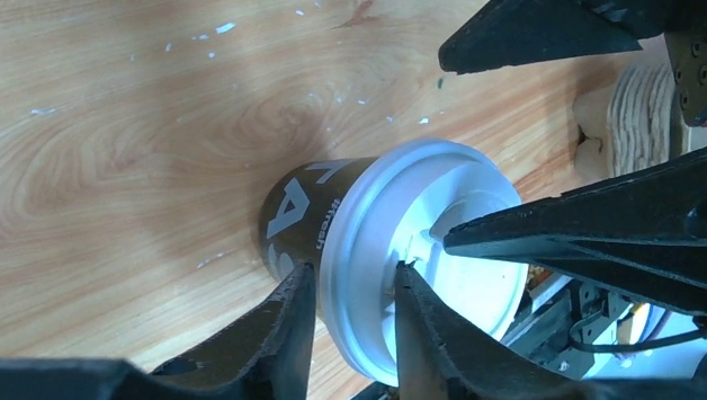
In this image, the depth of the surface at (0, 214) is roughly 173 millimetres.
The distance between the lens and the surface at (638, 255) is 126 millimetres.
The surface at (113, 170) is at a depth of 193 millimetres.
The surface at (256, 133) lies at roughly 227 millimetres from the camera.
The z-distance from the camera to the surface at (545, 113) is 357 millimetres.
